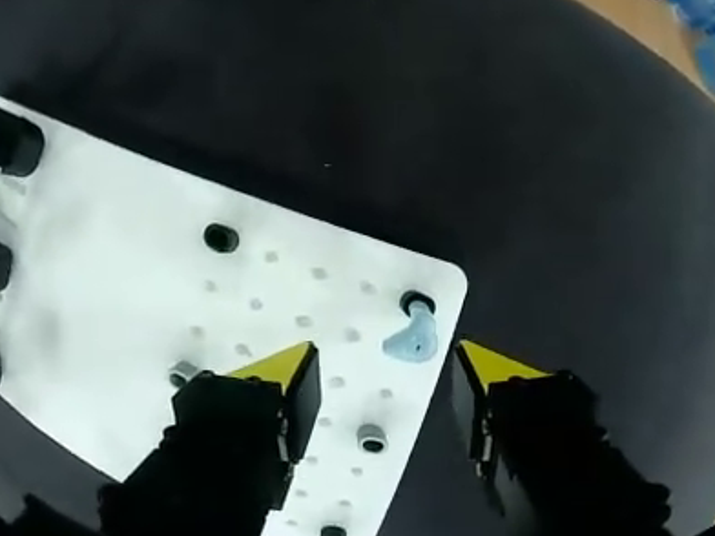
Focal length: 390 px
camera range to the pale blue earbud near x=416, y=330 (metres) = 0.12
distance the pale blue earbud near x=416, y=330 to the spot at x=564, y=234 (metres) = 0.09
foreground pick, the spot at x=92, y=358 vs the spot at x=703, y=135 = spot at x=92, y=358
